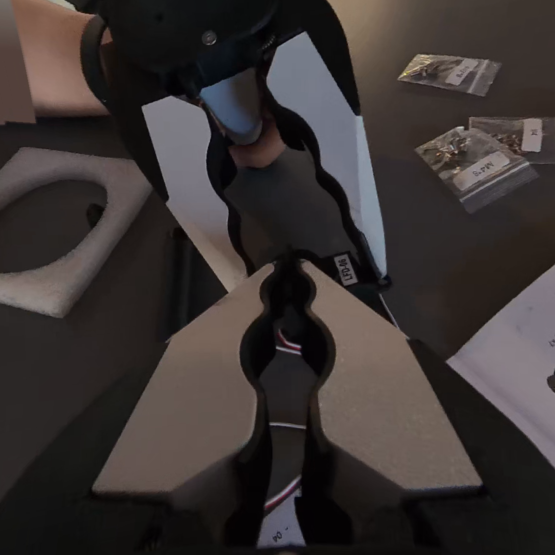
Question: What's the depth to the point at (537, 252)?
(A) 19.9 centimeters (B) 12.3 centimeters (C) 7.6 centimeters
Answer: A

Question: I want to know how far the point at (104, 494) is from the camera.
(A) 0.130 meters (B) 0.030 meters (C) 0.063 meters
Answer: C

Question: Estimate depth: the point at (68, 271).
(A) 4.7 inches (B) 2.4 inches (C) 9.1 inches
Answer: C

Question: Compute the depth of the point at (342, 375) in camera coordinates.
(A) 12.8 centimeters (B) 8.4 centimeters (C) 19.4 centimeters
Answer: B

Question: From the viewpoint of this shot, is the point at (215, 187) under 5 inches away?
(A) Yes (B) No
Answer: B

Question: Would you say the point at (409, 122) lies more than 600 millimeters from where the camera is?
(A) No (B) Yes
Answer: A

